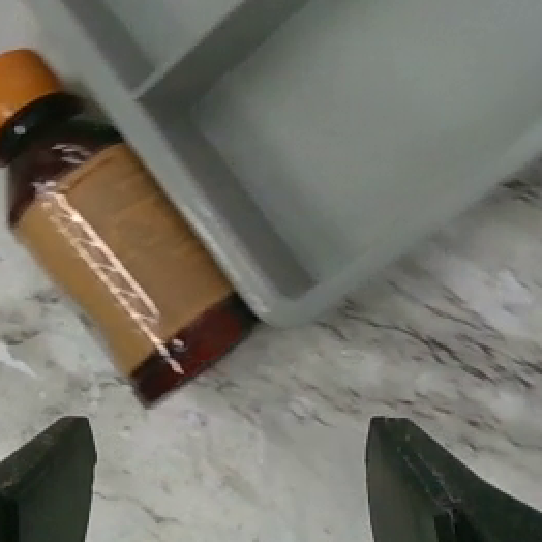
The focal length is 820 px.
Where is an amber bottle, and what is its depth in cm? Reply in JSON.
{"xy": [89, 214], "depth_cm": 20.3}
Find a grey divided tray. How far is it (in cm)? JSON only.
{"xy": [338, 27], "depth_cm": 21.8}
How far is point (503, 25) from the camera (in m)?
0.208
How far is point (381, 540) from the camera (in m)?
0.139
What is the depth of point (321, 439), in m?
0.242
